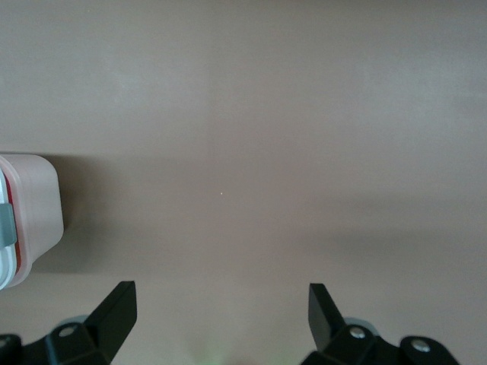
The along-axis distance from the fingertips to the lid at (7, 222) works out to 27.9 centimeters.
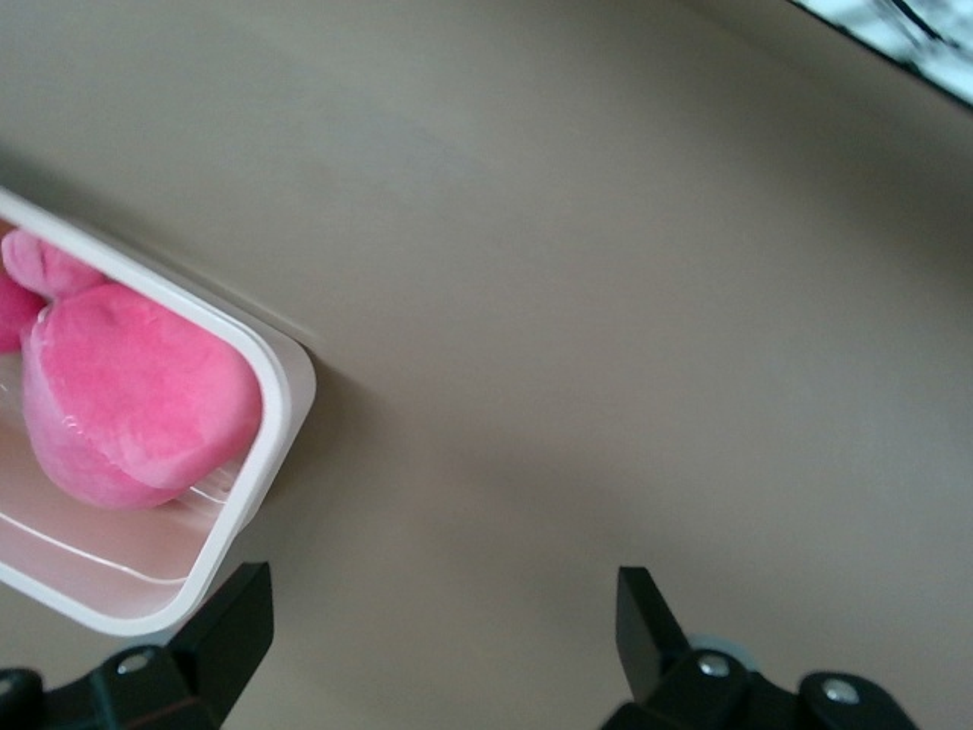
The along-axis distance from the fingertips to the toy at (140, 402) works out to 24.5 centimeters.
